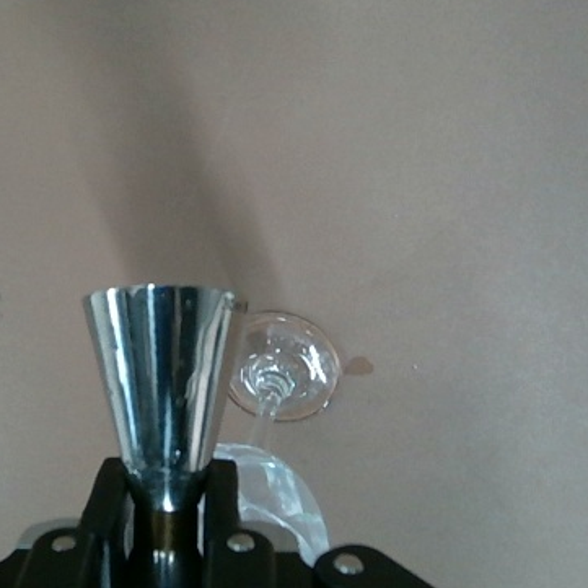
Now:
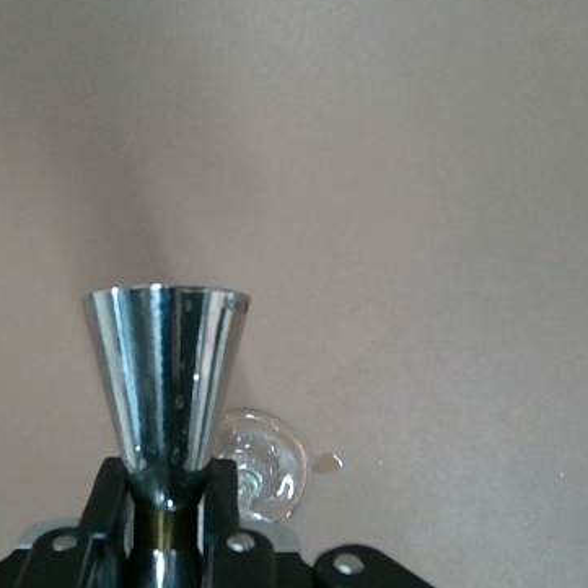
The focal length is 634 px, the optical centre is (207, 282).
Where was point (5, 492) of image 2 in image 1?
[45, 378]
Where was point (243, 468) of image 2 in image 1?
[273, 374]
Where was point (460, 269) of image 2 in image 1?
[524, 170]
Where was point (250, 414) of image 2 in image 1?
[281, 317]
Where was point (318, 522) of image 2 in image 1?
[347, 420]
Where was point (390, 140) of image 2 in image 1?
[454, 13]
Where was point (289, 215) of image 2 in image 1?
[327, 106]
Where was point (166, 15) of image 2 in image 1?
out of view
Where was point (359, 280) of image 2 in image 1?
[405, 181]
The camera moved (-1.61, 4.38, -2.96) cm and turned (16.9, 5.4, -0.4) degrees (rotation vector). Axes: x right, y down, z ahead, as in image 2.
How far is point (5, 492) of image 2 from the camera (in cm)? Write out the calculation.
Same point in image 1: (45, 378)
Lens distortion: small
Corrected for the turn = (45, 378) rotated by (-16.9, -5.4, 0.4) degrees = (-42, 590)
Parallax in y = 590 − 492 = 98 px
Pixels from centre = 590 − 282 = 308 px
Depth = (focal length × move down − pixels from centre × move ahead) / parallax = (634 × 4.38 − 308 × (-2.96)) / 98 = (2776.92 − (-911.68)) / 98 = 3688.6 / 98 = 37.6 cm
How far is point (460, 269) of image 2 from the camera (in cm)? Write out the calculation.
Same point in image 1: (524, 170)
Lens distortion: small
Corrected for the turn = (524, 170) rotated by (-16.9, -5.4, 0.4) degrees = (450, 361)
Parallax in y = 361 − 269 = 92 px
Pixels from centre = 361 − 282 = 79 px
Depth = (focal length × move down − pixels from centre × move ahead) / parallax = (634 × 4.38 − 79 × (-2.96)) / 92 = (2776.92 − (-233.84)) / 92 = 3010.76 / 92 = 32.7 cm
